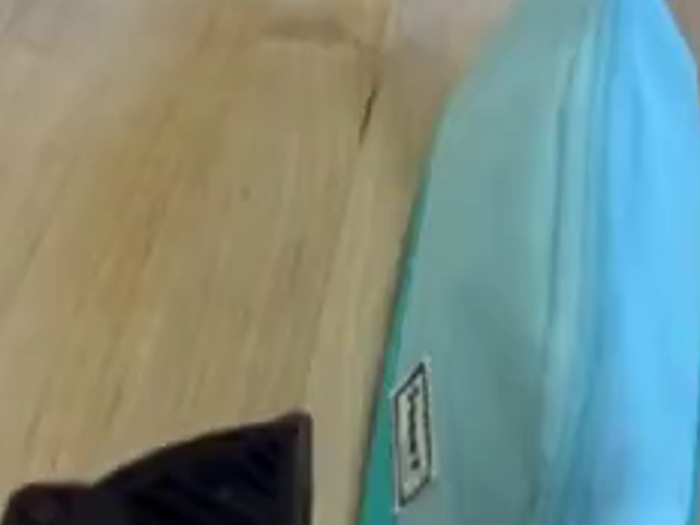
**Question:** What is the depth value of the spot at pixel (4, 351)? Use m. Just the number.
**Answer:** 0.317

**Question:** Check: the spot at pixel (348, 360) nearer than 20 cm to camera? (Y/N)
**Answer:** N

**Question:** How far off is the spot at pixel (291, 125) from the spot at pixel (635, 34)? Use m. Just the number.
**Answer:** 0.135

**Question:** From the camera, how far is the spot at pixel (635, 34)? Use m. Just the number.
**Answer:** 0.291

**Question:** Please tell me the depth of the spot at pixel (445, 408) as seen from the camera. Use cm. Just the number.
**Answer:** 23.1

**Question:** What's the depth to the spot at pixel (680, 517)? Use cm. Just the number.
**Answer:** 24.9

